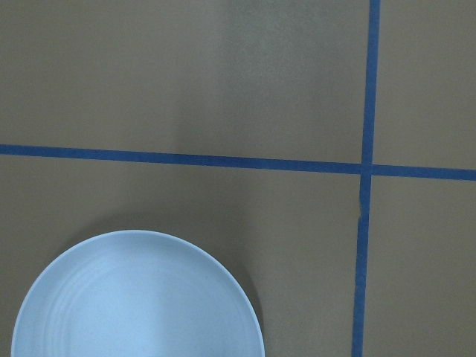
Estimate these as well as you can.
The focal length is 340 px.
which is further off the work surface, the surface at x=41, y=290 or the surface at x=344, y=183 The surface at x=41, y=290
